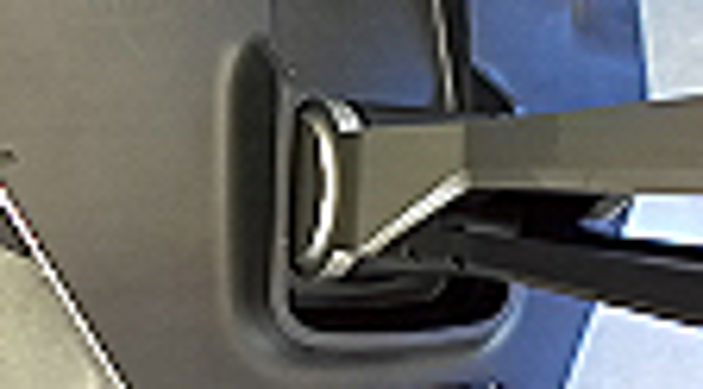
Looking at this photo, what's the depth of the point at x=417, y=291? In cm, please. 51.5
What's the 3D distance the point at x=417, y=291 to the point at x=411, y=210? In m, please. 0.219
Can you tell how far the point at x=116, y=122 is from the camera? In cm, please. 37.9
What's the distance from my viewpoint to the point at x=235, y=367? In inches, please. 15.6
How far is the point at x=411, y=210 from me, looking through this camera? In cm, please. 31.2
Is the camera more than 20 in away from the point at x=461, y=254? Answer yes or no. no
